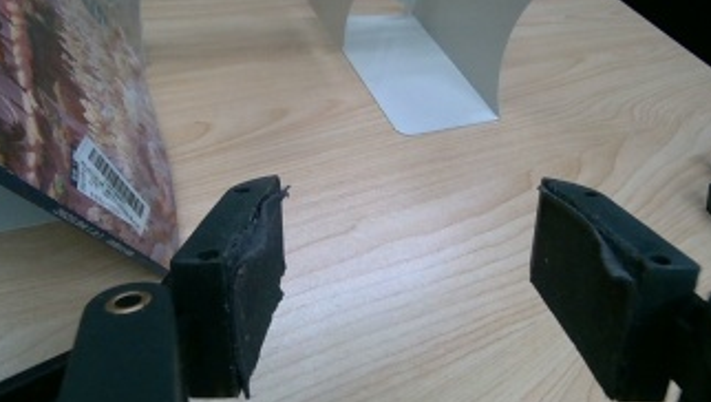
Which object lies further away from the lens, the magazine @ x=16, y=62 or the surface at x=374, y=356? The surface at x=374, y=356
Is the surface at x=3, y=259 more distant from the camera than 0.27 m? No
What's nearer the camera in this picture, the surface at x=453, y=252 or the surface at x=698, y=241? The surface at x=453, y=252
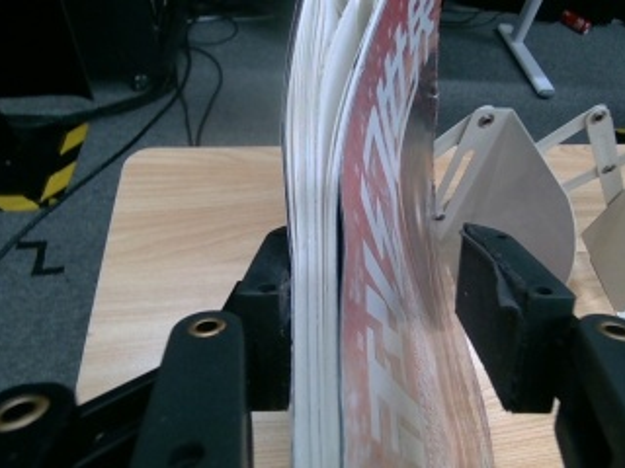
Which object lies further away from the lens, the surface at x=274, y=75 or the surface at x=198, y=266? The surface at x=274, y=75
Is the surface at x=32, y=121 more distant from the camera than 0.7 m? Yes
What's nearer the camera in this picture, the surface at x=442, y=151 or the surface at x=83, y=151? The surface at x=442, y=151
